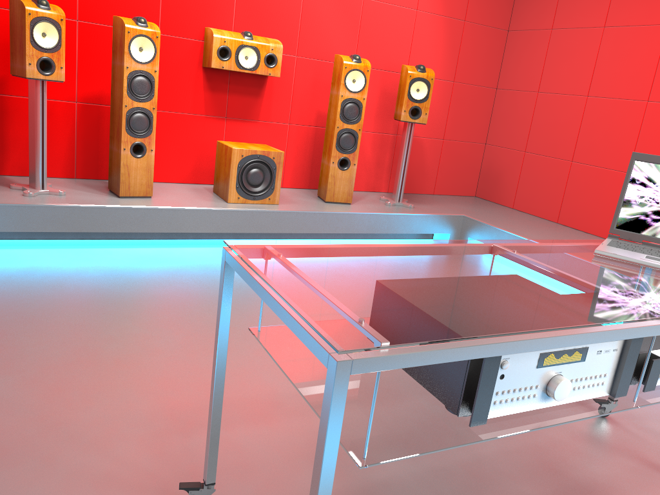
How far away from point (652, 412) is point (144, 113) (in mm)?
2994

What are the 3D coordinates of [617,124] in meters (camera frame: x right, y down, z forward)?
(2.08, -0.89, 4.14)

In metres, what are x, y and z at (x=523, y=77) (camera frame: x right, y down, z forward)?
(1.66, -1.46, 4.93)

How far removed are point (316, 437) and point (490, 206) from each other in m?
3.67

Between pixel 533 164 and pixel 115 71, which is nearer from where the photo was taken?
pixel 115 71

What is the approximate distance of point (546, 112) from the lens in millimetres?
4709

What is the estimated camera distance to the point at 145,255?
3263mm

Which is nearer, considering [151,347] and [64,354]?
[64,354]

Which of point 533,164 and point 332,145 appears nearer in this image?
point 332,145

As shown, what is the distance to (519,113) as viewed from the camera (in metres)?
4.97

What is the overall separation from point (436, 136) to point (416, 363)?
442 centimetres

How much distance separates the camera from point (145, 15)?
3731mm

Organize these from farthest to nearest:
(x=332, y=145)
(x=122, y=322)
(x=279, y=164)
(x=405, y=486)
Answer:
(x=332, y=145) > (x=279, y=164) > (x=122, y=322) > (x=405, y=486)

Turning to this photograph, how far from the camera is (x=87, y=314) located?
2.41 m

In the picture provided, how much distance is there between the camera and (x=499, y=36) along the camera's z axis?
5048mm

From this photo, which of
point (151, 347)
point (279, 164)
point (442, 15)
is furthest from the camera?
point (442, 15)

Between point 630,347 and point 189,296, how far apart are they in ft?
6.69

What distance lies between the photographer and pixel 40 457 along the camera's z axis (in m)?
1.52

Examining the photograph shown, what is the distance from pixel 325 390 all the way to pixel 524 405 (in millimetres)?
468

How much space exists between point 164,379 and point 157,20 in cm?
271

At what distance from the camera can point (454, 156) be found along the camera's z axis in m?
5.21

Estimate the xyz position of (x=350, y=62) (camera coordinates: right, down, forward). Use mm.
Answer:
(144, -1274, 3929)

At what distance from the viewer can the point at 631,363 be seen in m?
1.18
